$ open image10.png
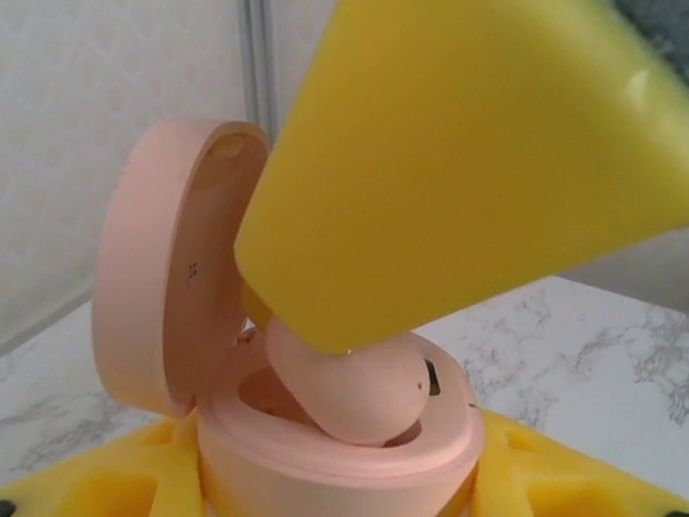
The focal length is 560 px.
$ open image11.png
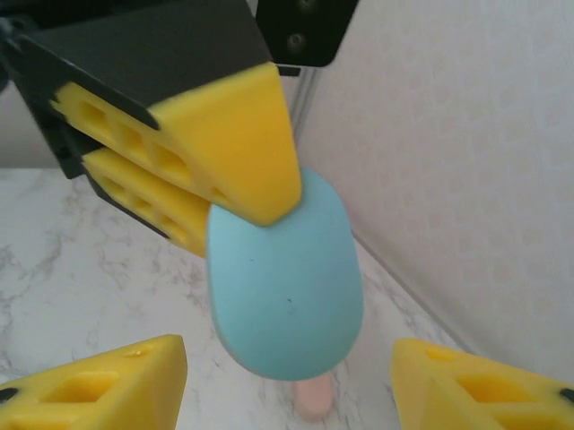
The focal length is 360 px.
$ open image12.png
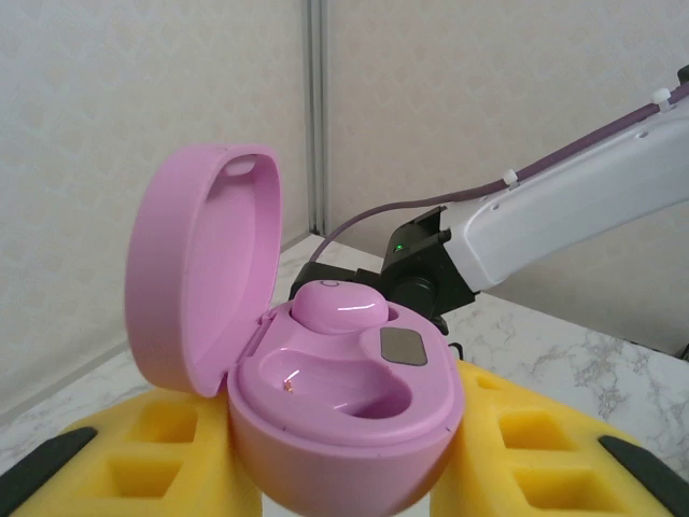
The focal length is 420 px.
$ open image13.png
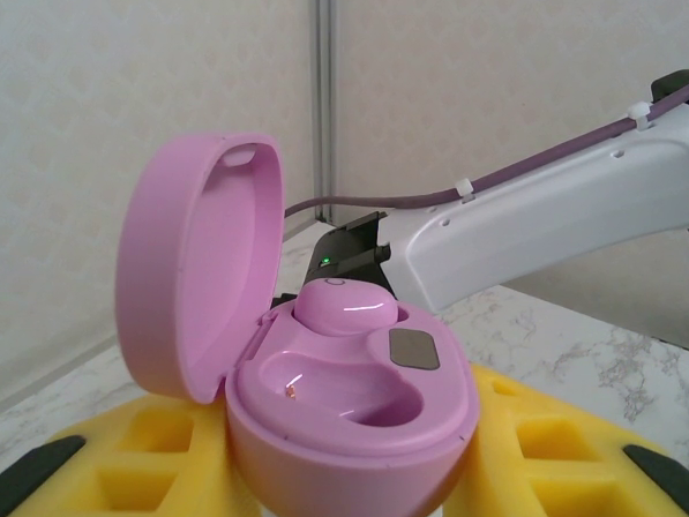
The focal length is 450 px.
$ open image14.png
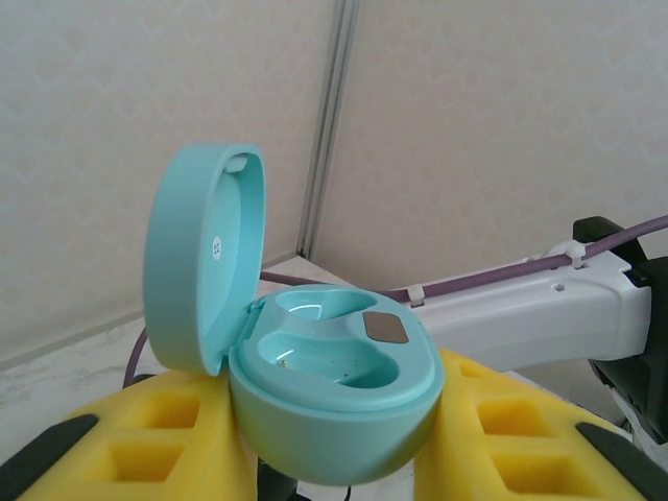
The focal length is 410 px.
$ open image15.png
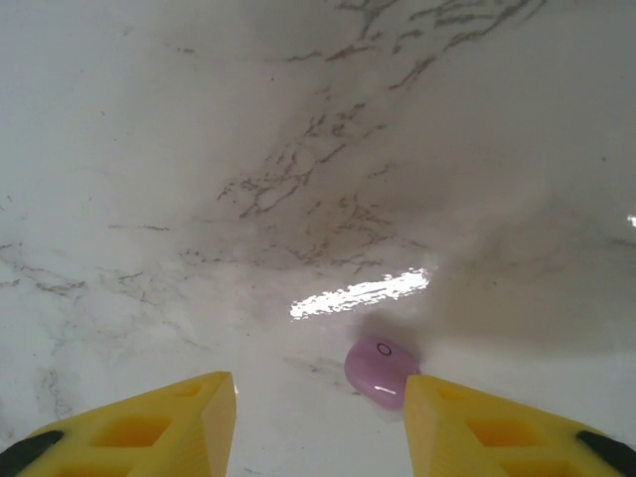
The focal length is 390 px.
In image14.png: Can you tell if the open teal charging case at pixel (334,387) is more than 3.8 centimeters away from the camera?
Yes
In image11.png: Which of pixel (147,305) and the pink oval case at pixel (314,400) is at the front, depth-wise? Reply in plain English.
The pink oval case at pixel (314,400), it seems.
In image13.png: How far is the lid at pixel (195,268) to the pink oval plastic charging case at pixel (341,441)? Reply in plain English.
I'd say 3.9 centimeters.
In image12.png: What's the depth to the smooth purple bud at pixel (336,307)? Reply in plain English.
About 8.6 centimeters.
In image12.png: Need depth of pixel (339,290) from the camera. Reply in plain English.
About 9.0 centimeters from the camera.
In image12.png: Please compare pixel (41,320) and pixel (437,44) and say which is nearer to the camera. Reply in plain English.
pixel (41,320)
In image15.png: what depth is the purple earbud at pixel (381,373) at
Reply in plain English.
Estimated at 10.6 centimeters.
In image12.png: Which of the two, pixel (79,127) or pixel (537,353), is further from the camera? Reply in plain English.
Pixel (537,353) is more distant.
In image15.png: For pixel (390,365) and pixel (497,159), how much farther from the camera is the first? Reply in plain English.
Just about 2.6 centimeters.
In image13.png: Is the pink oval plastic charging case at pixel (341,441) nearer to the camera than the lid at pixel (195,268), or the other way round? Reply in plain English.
I'd say the pink oval plastic charging case.
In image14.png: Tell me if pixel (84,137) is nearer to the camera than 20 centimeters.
No
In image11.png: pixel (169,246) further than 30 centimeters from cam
Yes
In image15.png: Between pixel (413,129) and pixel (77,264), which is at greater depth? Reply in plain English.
That's pixel (77,264).
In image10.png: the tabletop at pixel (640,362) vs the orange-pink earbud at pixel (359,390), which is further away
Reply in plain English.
The tabletop.
